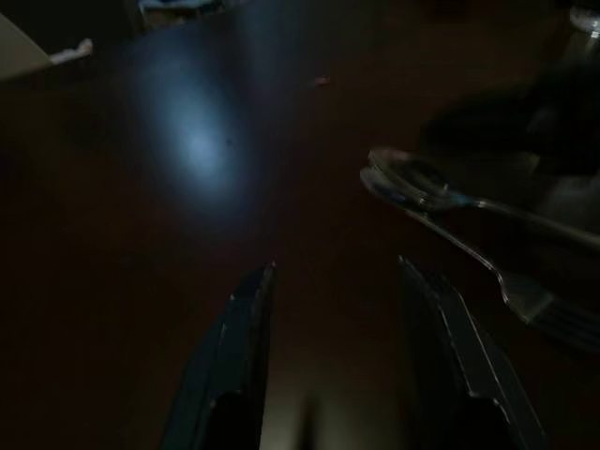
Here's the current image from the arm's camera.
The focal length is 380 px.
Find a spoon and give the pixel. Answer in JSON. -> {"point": [422, 183]}
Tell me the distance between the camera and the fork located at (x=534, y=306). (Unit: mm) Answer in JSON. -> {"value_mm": 194}
